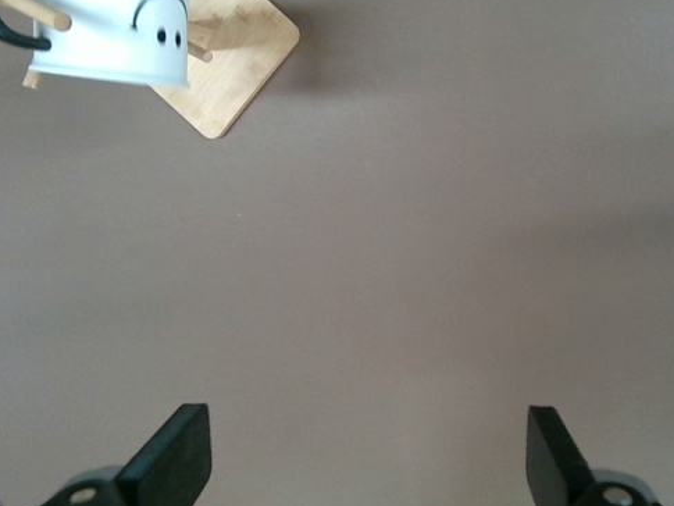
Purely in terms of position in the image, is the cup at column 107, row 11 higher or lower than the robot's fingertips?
Higher.

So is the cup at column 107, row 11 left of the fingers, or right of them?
Left.

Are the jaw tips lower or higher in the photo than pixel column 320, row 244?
Lower.

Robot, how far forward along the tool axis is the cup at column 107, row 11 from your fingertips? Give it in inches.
6 inches.

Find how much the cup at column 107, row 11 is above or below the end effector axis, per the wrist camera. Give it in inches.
Up: 7 inches.

